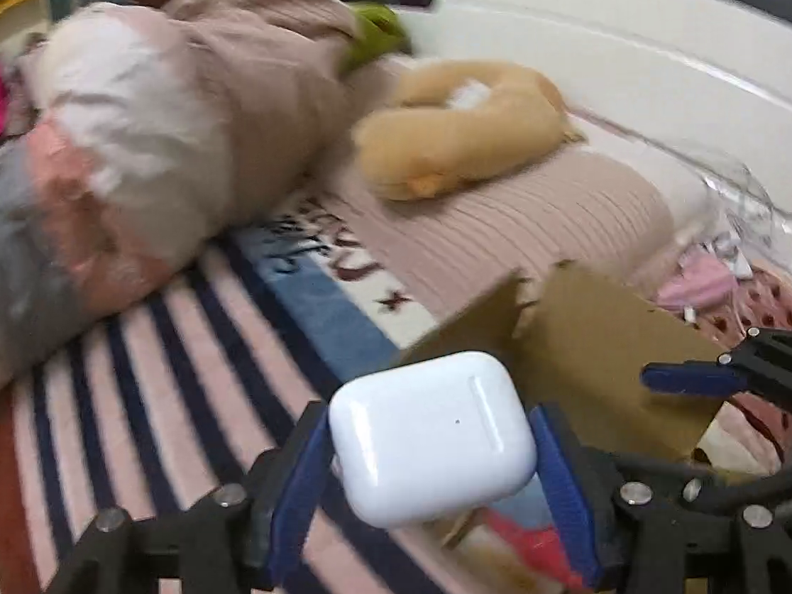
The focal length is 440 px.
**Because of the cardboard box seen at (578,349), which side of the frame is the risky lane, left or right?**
Right.

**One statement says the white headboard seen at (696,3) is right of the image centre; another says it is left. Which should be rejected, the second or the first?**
The second.

